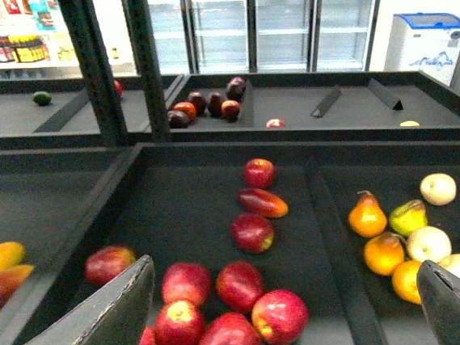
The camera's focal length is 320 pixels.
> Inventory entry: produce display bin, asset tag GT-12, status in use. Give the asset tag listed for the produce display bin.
GT-12
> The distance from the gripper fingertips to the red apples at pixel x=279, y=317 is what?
16 inches
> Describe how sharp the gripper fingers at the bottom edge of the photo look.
Blurry and out of focus
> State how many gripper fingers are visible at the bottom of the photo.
Two
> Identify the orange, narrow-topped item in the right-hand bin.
It looks like a pear.
